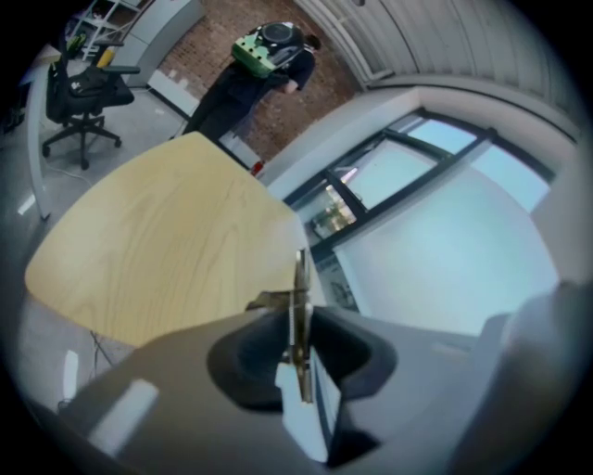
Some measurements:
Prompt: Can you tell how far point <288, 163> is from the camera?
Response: 1.58 m.

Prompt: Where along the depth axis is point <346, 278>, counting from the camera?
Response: It's roughly 0.89 m from the lens.

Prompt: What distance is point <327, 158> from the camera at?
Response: I'd say 1.44 m.

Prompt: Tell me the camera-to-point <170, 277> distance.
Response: About 0.15 m from the camera.

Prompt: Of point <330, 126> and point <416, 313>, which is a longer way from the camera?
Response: I'd go with point <330, 126>.

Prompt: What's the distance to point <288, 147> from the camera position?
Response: About 2.11 m from the camera.

